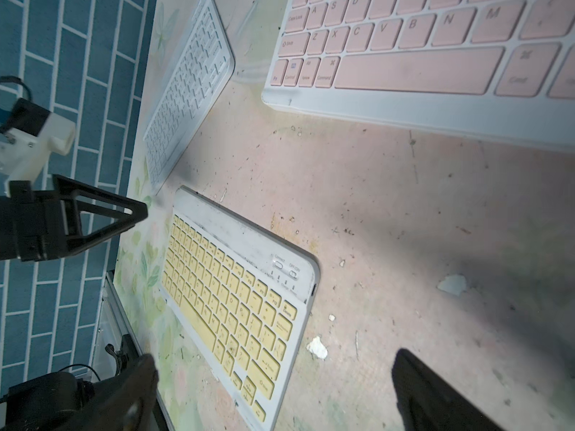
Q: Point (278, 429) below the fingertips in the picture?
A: Yes.
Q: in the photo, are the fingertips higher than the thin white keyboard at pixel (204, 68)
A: No.
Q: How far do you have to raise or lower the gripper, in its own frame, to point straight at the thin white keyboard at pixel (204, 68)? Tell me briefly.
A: It's 0.115 m up.
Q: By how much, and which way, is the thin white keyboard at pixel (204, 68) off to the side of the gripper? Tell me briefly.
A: It comes to 0.086 m left.
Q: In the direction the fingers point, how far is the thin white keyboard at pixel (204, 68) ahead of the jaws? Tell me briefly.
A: 0.300 m forward.
